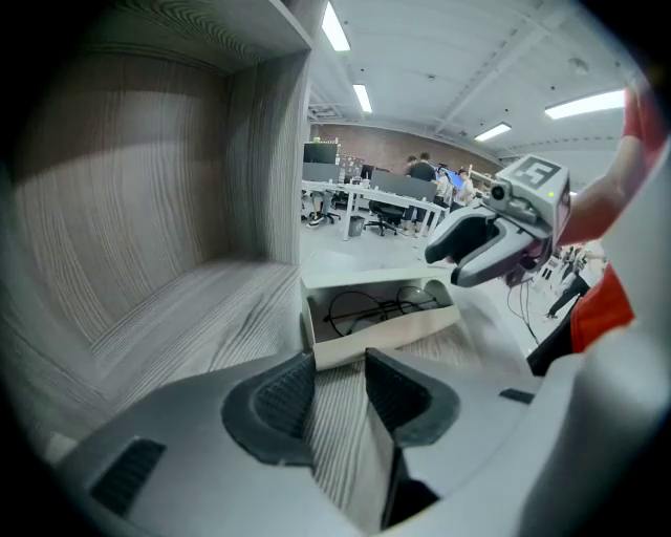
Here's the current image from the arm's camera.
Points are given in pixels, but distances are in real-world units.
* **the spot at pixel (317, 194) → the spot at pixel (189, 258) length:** 105.7 in
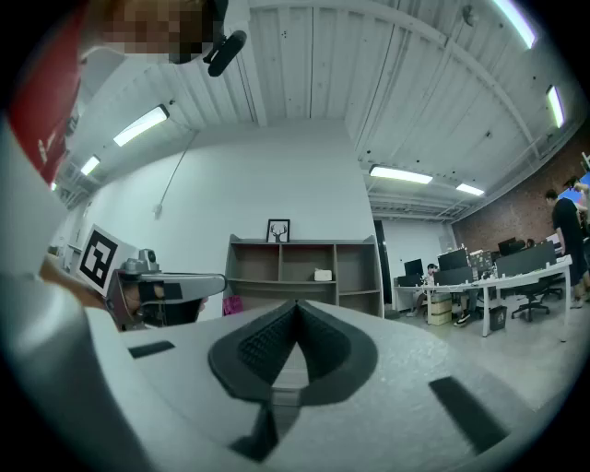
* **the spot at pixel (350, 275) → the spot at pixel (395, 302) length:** 136.8 in
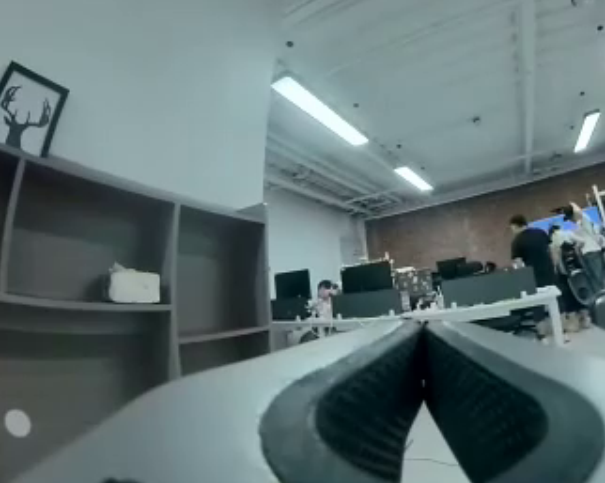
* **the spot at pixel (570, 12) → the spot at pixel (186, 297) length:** 118.2 in
